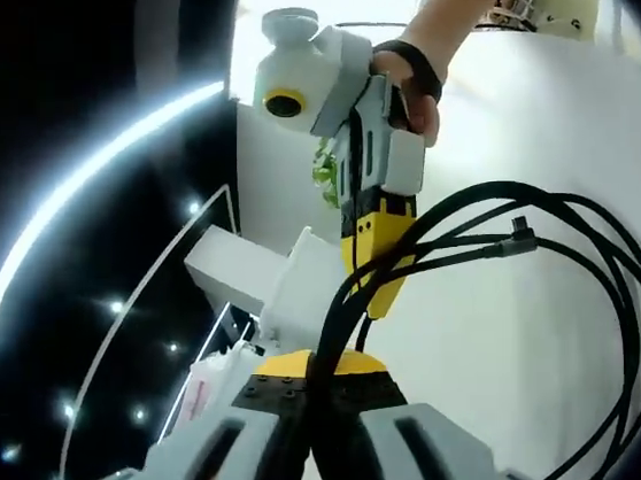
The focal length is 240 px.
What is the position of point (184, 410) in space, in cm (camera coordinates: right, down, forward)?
(-41.1, 52.2, 51.1)

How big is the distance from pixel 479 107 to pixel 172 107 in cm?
231.5

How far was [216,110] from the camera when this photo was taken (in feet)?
8.454

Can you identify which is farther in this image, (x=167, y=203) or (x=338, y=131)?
(x=167, y=203)

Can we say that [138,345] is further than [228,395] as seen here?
Yes

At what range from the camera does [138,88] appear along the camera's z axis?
54.97 inches

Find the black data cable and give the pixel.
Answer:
(595, 239)

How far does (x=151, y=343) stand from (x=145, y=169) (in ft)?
8.537

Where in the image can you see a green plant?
(330,175)

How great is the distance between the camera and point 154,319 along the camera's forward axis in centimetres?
283.5

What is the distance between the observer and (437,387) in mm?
158

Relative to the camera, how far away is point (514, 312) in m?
0.115

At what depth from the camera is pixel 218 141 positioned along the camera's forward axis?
292.3 cm

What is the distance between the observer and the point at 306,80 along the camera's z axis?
11.7cm

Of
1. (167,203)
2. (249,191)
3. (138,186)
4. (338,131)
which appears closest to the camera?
(338,131)

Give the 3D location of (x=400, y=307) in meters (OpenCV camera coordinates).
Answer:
(0.116, 0.099, 0.332)

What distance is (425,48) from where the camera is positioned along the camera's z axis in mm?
132

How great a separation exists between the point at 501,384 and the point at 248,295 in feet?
9.666

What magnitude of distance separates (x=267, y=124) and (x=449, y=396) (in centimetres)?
316.4
